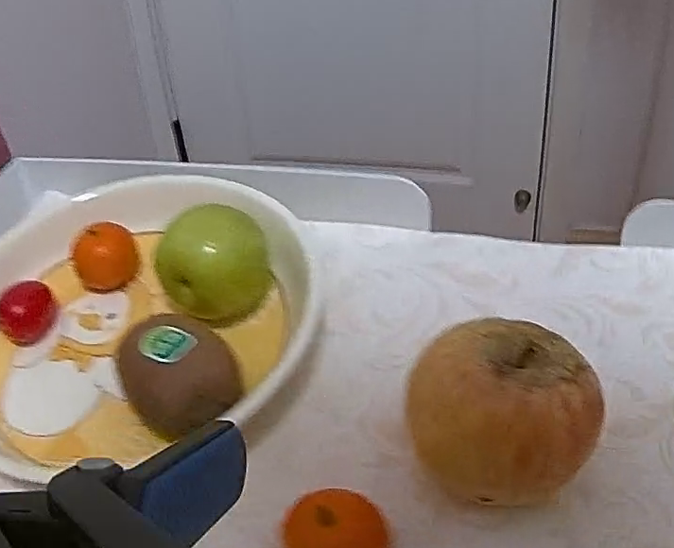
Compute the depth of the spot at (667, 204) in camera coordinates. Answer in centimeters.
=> Around 33.3 centimeters.
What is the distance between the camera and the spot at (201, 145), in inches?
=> Around 58.4 inches.
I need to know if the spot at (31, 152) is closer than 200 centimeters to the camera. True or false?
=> True.
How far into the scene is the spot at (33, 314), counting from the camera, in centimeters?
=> Around 33.5 centimeters.
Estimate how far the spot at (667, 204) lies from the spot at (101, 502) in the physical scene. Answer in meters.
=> Around 0.323 meters.
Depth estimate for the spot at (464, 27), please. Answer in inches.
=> Around 45.9 inches.
